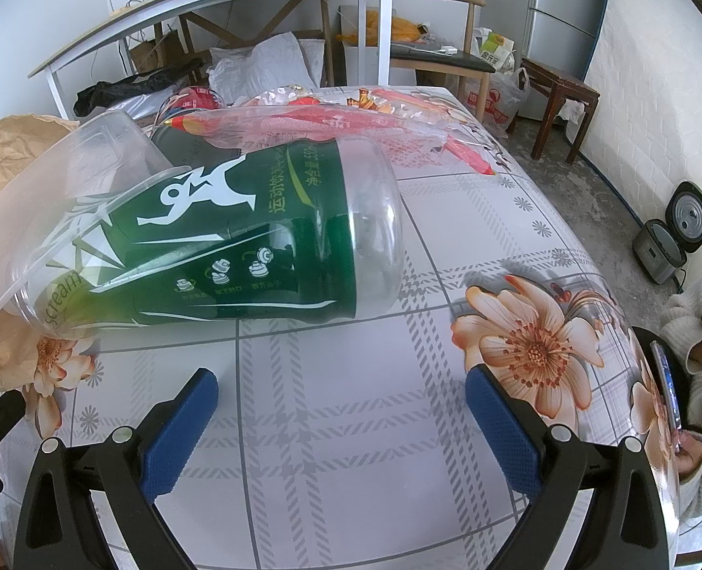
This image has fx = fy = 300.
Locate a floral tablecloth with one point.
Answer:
(393, 454)
